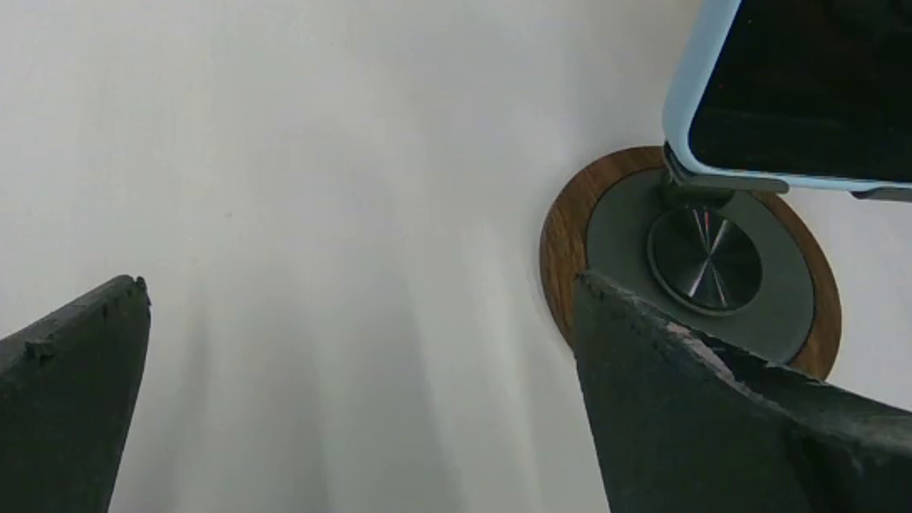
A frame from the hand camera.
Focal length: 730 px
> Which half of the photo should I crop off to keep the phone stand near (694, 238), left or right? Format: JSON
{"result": "left"}
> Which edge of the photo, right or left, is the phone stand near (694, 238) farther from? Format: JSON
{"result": "left"}
